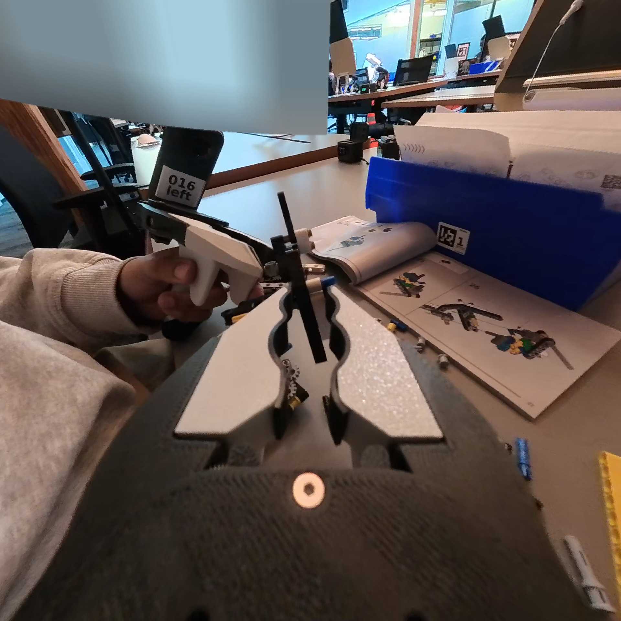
The scene depth at the spot at (379, 620) is 4 centimeters.
The scene depth at the spot at (471, 74) is 320 centimeters.
The scene depth at the spot at (60, 314) is 24 centimeters.
